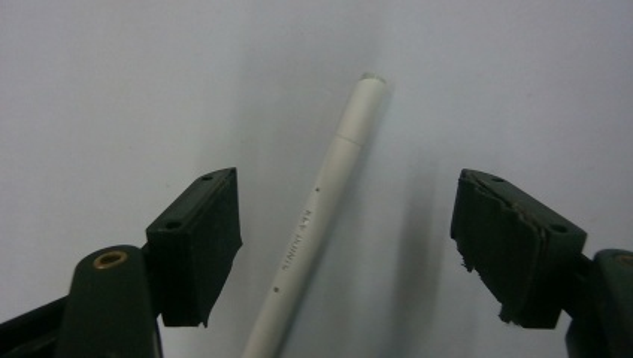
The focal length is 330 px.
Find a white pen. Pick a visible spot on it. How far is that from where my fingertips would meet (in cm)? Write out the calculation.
Where the fingertips would meet: pixel (344, 200), depth ≈ 11.4 cm
White pen: pixel (314, 230), depth ≈ 14.1 cm
Ahead = object depth − fingertip depth = 14.1 − 11.4 = 2.7 cm
Right of the fingertips ≈ -1.1 cm
Down from the fingertips ≈ 1.5 cm
Distance = √(ahead² + right² + down²) = √(2.7² + (-1.1)² + 1.5²) = 3.3 cm
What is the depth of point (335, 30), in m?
0.146
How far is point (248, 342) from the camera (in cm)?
15.4
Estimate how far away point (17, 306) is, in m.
0.209
